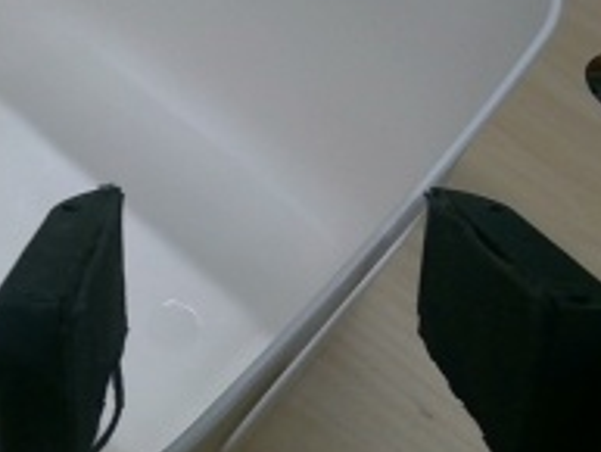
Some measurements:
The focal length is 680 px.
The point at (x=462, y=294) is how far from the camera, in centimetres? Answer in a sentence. It's about 9.1 cm away.
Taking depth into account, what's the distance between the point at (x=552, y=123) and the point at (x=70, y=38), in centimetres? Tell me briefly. approx 23.8 cm
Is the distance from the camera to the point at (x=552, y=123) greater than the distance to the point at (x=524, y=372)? yes
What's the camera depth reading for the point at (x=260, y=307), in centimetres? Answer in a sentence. Its depth is about 25.5 cm.
